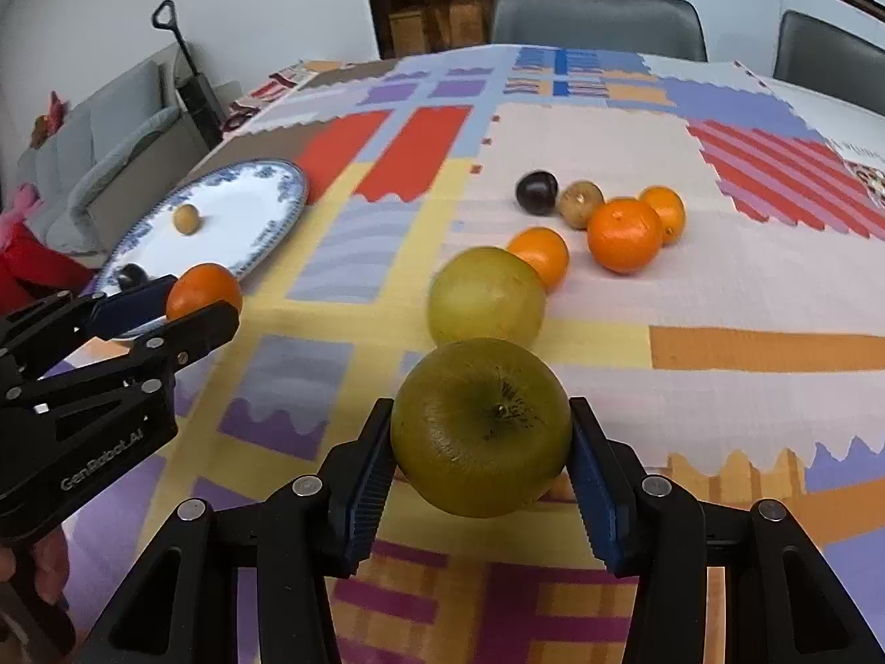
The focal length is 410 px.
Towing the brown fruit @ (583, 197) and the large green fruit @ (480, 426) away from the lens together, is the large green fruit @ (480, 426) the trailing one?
yes
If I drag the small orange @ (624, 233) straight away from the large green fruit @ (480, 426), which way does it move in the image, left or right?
right
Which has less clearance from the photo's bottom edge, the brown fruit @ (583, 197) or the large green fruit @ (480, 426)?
the large green fruit
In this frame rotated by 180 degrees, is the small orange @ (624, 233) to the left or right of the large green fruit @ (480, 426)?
left
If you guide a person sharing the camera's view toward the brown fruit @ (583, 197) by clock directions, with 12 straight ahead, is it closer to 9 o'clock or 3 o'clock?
3 o'clock
